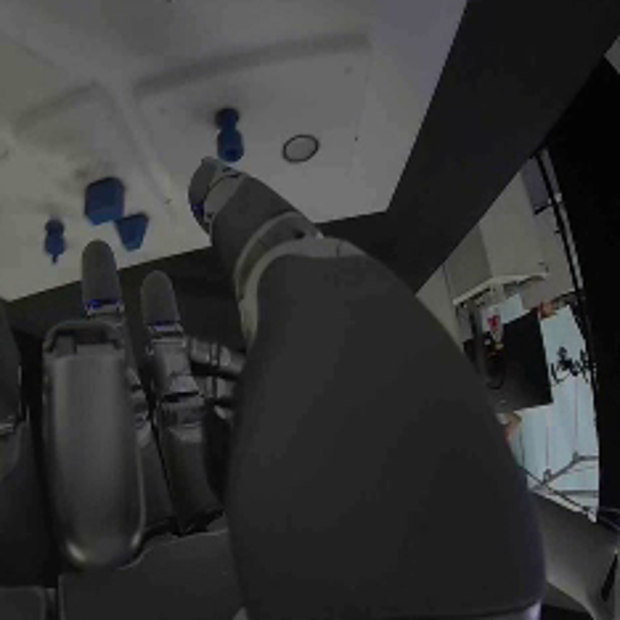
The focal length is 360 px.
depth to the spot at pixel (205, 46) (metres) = 0.14
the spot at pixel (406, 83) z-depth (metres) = 0.19
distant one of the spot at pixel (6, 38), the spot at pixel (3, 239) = spot at pixel (3, 239)
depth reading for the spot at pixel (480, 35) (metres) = 0.17
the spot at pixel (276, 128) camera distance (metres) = 0.19
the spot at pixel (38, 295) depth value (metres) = 0.31
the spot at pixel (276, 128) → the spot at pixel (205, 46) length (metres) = 0.06
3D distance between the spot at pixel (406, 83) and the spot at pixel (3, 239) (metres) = 0.30
